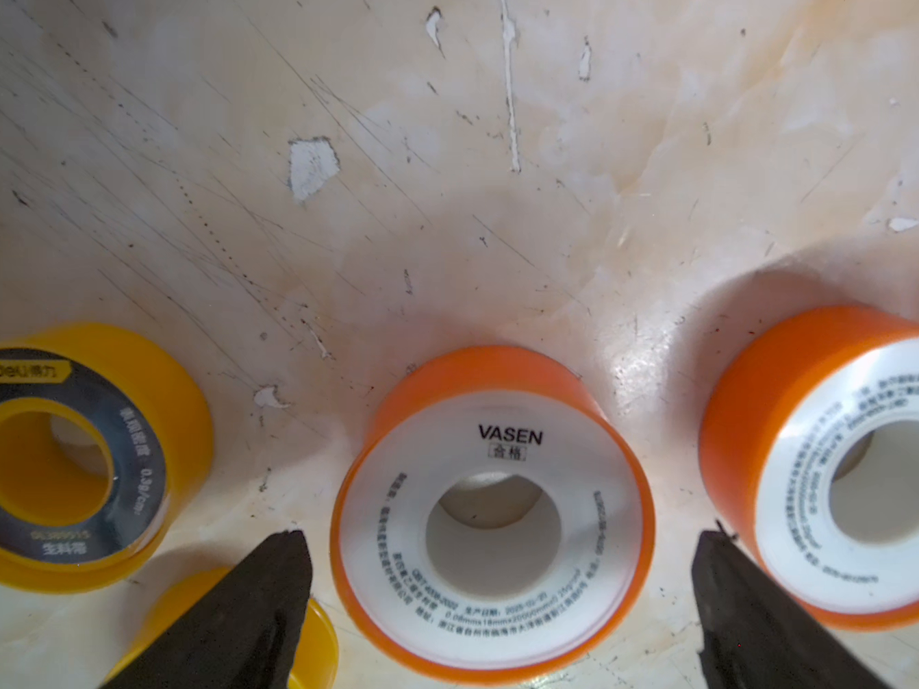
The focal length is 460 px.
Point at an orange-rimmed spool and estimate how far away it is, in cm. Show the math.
Location: (482, 610)
Edges: (354, 620), (613, 428)
Apparent span = √((613 − 354)² + (620 − 428)²) = 322 px
True span ≈ 7.0 cm
Distance from the camera = focal length × true span ÷ apparent span = 460 × 7.0 ÷ 322 = 10.0 cm
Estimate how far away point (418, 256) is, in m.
0.109
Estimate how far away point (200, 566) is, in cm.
12.4
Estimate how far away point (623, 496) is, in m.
0.099
